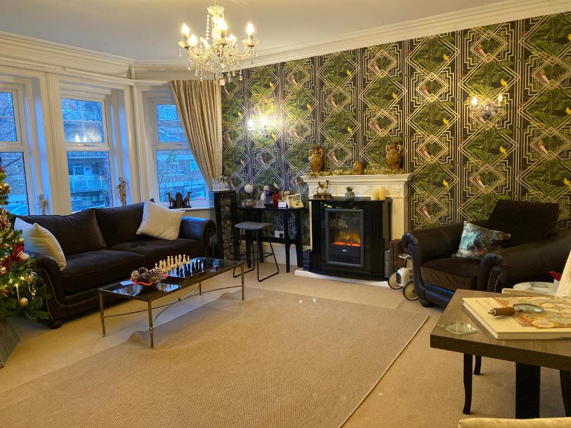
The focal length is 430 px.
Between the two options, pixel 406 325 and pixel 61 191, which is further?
pixel 61 191

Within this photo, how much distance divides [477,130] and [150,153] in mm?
4027

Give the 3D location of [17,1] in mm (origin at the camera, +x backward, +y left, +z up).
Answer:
(-3512, 2175, 1718)

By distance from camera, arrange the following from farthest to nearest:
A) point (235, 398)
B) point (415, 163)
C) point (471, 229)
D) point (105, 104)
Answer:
point (105, 104) → point (415, 163) → point (471, 229) → point (235, 398)

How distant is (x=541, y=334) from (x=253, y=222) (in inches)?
169

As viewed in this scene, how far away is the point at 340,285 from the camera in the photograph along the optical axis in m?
4.65

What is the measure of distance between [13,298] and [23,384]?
0.73m

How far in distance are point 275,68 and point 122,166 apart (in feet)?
7.73

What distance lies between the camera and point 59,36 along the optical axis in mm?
4449

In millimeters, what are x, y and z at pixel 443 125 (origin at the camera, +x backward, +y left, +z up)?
(-4441, -1619, 905)

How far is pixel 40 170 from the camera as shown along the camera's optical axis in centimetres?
484

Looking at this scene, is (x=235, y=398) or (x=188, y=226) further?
(x=188, y=226)

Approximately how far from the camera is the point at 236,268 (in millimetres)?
5469

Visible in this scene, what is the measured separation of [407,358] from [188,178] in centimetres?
416

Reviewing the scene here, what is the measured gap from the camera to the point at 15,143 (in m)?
4.69

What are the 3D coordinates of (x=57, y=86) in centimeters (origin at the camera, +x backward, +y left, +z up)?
(-482, 254, 142)

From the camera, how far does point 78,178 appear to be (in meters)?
5.29

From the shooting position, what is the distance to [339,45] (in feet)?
16.1

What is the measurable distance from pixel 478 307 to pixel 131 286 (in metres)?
2.63

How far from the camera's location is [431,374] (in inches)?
105

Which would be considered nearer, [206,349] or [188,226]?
[206,349]

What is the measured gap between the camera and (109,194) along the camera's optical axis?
5645 millimetres

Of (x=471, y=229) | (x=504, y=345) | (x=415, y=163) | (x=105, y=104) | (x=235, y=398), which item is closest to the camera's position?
(x=504, y=345)
